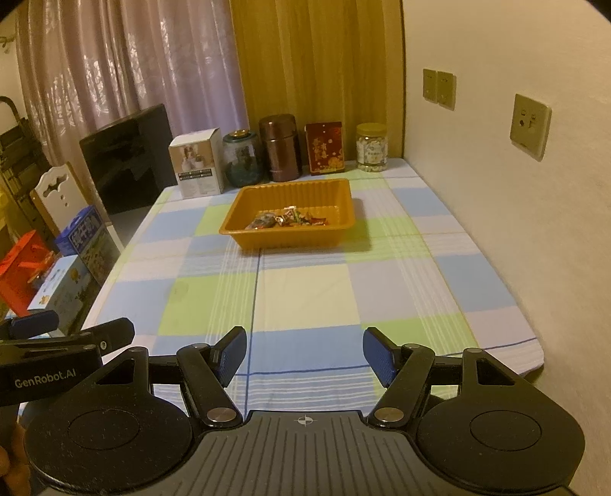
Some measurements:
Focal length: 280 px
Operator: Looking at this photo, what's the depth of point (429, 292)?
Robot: 18.2 inches
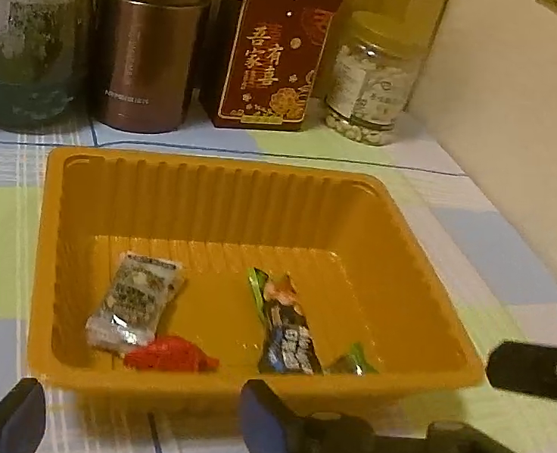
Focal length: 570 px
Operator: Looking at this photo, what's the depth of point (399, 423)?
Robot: 14.4 inches
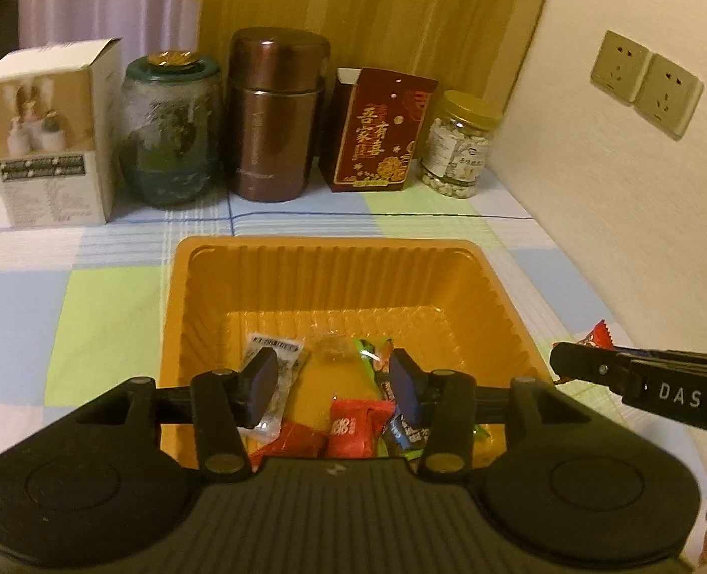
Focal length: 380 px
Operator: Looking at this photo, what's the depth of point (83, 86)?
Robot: 9.0 inches
